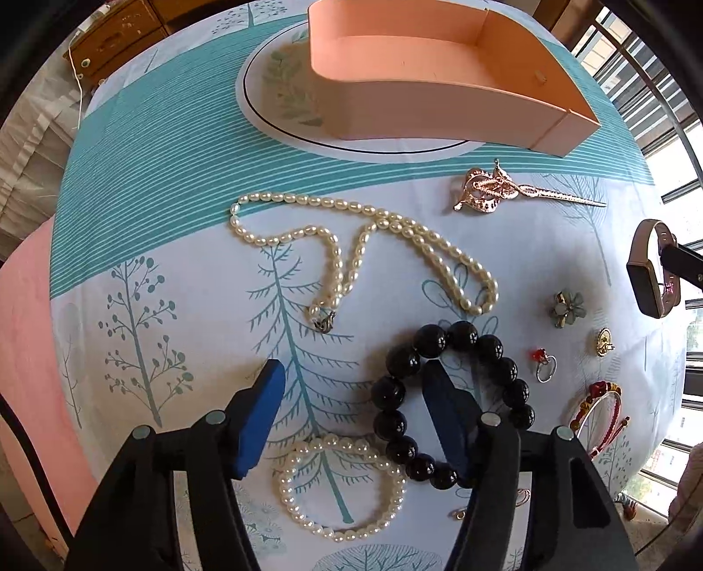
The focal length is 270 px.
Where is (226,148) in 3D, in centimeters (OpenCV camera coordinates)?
(-7.5, -9.2, 13.5)

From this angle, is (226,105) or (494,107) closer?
(494,107)

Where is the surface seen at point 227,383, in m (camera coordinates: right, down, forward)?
(-0.063, 0.044, 0.124)

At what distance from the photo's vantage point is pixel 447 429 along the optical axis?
8.1cm

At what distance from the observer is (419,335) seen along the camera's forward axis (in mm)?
116

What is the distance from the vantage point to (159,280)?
0.13 metres

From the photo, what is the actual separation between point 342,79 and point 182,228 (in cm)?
11.6

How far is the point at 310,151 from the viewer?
0.13 m

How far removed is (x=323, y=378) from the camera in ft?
0.41

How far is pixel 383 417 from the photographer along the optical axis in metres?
0.11

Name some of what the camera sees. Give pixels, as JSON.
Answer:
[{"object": "black bracelet", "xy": [389, 394]}]

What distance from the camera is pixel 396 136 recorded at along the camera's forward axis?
13.3 centimetres

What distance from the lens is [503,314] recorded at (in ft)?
0.41

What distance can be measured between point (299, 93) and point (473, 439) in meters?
0.20

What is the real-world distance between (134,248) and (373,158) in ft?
0.52

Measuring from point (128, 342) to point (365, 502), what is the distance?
171 mm

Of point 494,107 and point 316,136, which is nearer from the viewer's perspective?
point 494,107
